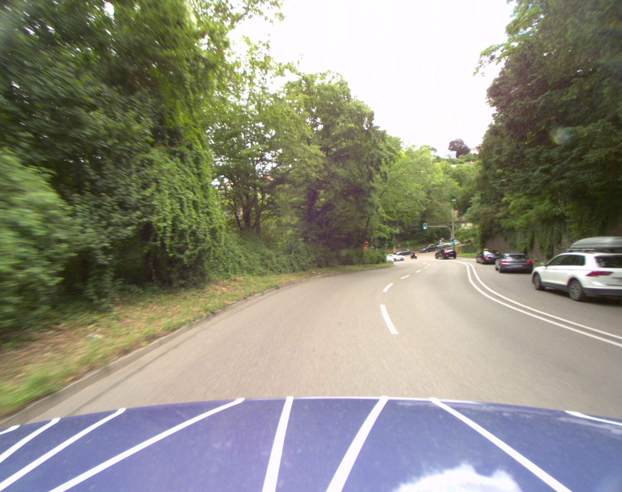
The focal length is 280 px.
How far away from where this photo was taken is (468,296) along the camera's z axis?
1082cm

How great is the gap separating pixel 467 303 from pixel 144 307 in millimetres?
9494

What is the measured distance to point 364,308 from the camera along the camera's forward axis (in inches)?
331

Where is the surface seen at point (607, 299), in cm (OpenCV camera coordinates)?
(822, 152, 844)

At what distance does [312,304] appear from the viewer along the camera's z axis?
8.87 meters

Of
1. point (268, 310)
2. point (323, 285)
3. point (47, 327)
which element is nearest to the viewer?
point (47, 327)

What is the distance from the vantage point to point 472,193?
54.3m

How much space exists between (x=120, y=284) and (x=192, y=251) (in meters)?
1.98

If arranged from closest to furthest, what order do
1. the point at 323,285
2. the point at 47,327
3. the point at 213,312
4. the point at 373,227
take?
the point at 47,327, the point at 213,312, the point at 323,285, the point at 373,227

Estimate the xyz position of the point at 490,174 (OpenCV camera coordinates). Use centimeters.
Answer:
(2322, -923, 3907)

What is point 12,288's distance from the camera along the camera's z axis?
321cm

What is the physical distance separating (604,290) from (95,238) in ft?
41.9

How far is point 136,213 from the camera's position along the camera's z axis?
17.6 ft

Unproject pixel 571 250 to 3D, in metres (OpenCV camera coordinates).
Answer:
(16.79, 0.33, 19.64)

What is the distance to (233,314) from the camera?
289 inches

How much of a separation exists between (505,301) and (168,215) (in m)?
11.0

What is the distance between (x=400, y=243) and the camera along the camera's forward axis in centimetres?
7897

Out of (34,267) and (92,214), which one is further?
(92,214)

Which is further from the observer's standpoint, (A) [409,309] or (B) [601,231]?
(B) [601,231]

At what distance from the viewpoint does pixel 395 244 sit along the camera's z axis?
260 ft

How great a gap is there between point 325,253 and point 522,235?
24.8 metres

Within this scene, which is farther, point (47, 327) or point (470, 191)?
point (470, 191)

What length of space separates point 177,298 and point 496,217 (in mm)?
44585
